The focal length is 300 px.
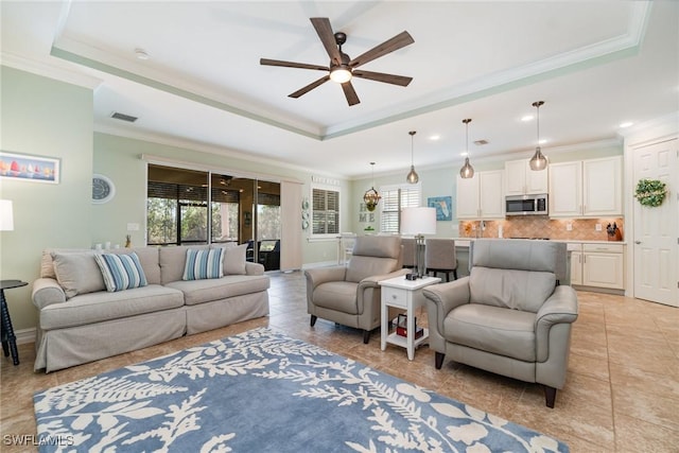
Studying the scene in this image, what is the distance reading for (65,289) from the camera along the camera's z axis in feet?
8.77

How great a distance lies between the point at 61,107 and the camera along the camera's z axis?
3.14 metres

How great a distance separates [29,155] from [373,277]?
363 centimetres

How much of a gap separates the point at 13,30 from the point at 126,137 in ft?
8.36

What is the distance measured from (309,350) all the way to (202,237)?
13.6ft

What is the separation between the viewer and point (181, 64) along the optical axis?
3246 millimetres

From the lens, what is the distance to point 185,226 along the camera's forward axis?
5691 millimetres

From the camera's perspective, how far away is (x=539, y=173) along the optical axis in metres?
5.71

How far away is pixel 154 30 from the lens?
2703mm

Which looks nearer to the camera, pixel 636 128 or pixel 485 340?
pixel 485 340

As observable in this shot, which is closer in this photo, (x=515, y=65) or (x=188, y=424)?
(x=188, y=424)

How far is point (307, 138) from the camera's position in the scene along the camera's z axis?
17.4 ft

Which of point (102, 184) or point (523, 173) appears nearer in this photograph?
point (102, 184)

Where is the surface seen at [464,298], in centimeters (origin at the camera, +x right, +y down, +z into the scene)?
(110, 64, 262)

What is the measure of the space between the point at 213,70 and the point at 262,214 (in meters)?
3.98

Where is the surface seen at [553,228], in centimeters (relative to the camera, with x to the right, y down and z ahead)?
(420, 4, 582)

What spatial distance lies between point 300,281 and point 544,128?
512 centimetres

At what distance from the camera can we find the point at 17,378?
7.34 ft

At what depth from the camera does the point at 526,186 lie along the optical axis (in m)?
5.81

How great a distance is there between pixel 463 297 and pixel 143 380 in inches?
103

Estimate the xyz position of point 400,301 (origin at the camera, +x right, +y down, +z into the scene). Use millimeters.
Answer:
(543, 670, 2639)

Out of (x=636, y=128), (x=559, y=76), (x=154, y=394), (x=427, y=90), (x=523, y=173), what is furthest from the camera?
(x=523, y=173)

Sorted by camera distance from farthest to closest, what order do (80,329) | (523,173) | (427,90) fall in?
(523,173) > (427,90) > (80,329)
